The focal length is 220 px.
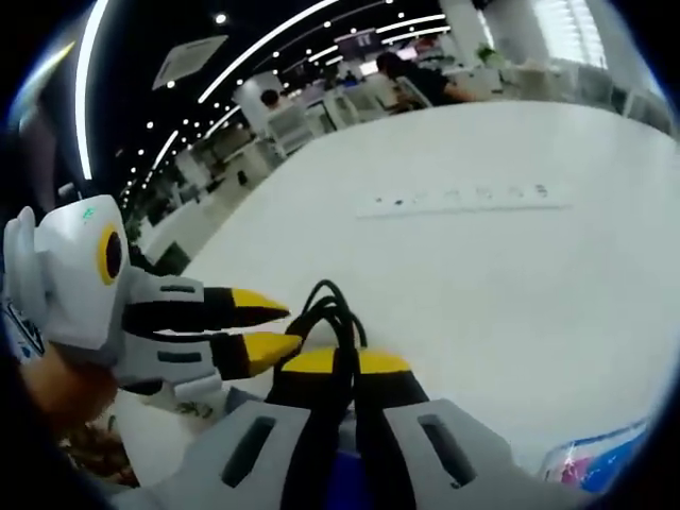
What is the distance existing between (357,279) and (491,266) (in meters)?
0.130

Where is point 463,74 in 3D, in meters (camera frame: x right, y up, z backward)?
(1.302, 1.923, -1.639)

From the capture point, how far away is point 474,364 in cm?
12.1

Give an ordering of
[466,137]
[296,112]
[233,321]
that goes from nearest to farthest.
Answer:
[233,321] → [466,137] → [296,112]

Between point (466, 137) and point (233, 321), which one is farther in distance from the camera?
point (466, 137)

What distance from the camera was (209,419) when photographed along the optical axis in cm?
14.4

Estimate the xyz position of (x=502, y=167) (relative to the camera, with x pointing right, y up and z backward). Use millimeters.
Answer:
(230, 122, -255)

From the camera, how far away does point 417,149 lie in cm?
40.3

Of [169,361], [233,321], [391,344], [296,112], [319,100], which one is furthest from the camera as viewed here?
[319,100]

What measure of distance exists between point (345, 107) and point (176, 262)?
322.3cm

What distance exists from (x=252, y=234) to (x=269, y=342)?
0.340 metres

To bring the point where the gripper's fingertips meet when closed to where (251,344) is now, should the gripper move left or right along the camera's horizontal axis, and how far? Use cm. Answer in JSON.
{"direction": "left", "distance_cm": 6.8}

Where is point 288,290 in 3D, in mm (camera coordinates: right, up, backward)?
(-66, -47, -258)

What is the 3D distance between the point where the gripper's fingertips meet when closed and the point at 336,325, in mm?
23

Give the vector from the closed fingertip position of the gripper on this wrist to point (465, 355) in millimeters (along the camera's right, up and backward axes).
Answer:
(73, -18, -1)

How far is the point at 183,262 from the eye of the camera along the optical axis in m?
1.487

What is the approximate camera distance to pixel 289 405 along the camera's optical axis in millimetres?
60

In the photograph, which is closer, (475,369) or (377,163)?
(475,369)

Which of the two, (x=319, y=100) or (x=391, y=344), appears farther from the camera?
(x=319, y=100)

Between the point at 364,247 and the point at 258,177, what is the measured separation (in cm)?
434.9

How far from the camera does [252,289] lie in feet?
0.947

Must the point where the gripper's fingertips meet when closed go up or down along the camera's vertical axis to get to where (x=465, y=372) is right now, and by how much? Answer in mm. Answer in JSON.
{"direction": "down", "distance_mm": 27}

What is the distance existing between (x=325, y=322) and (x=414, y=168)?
0.284m

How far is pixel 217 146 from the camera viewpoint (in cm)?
424.2

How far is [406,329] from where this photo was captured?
16.5 cm

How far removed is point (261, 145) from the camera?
3.477m

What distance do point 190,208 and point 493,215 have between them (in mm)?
2072
